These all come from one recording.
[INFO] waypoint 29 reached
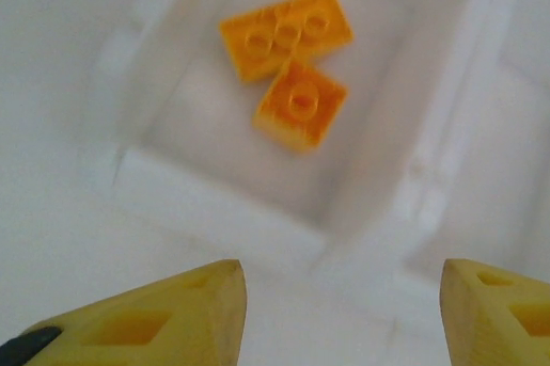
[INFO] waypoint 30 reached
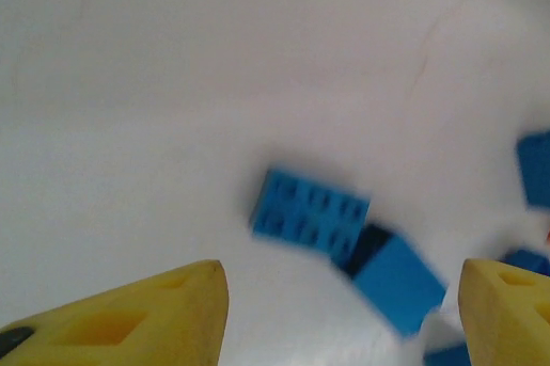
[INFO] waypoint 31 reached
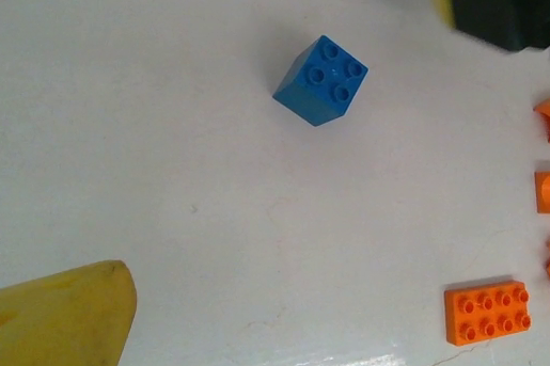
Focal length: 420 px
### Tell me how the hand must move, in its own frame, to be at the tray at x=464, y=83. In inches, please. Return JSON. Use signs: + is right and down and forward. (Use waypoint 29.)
{"right_in": 2, "down_in": -1, "forward_in": 4}

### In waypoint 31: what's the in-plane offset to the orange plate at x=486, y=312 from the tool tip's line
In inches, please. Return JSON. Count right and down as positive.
{"right_in": 4, "down_in": 6}

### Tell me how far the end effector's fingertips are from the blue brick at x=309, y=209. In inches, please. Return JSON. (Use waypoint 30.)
{"answer_in": 4}

